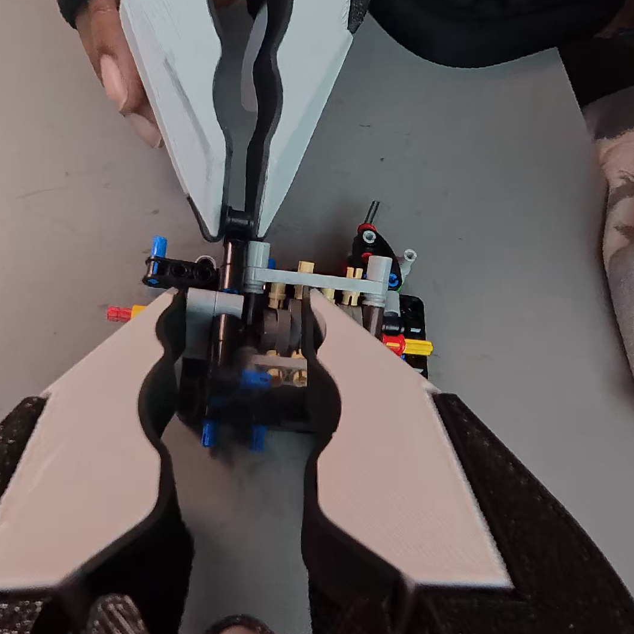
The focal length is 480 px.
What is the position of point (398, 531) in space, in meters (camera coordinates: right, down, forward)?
(0.011, 0.031, 0.069)

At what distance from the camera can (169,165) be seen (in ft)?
0.64

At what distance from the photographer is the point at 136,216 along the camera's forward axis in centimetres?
18.1

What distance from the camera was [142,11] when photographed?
0.399 ft

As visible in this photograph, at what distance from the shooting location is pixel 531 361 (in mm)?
213

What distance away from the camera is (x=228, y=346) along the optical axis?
0.444 ft

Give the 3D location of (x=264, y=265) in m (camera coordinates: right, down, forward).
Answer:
(-0.017, -0.015, 0.150)

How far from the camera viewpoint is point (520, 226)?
242 millimetres

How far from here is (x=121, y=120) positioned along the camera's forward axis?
0.20 m

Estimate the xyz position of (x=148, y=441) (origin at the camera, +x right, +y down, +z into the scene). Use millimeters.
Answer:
(-30, 22, 79)

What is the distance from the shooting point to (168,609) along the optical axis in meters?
0.13

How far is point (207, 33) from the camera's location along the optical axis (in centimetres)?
12.9
